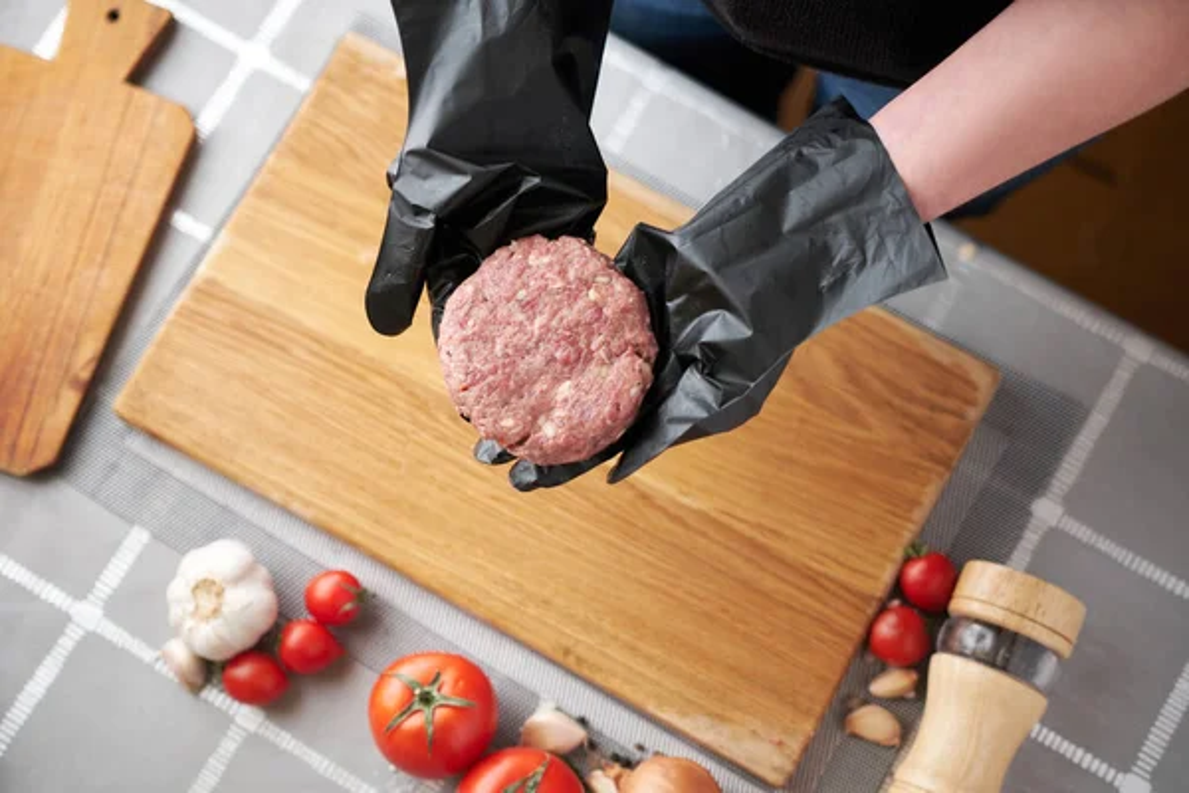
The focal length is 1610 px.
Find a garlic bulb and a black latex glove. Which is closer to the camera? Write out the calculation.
Garlic bulb: pixel (220, 599), depth ≈ 84.4 cm
Black latex glove: pixel (761, 282), depth ≈ 70.3 cm
Comparison: 70.3 < 84.4
Answer: black latex glove
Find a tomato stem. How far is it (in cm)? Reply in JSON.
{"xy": [425, 704], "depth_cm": 81.1}
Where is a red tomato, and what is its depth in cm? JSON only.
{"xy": [432, 714], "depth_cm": 81.1}
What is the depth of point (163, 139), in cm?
91.8
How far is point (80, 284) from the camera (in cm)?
89.4
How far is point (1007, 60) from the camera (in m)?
0.668
